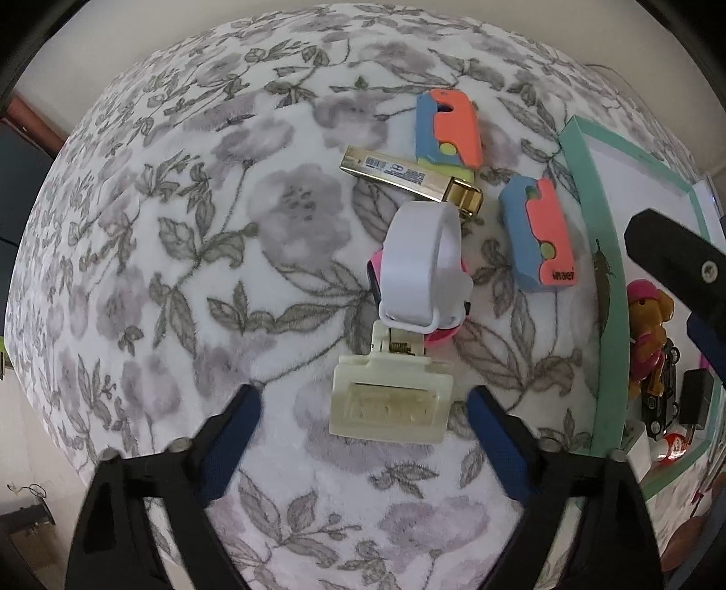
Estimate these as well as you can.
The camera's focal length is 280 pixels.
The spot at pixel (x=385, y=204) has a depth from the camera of 0.157 meters.
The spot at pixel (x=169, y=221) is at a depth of 0.166 meters.
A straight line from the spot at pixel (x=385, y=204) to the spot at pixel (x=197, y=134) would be 0.185 meters long.
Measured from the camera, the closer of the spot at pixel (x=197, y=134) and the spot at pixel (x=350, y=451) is the spot at pixel (x=350, y=451).
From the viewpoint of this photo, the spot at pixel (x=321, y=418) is 0.141 meters away.
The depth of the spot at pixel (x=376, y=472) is 0.135 meters.
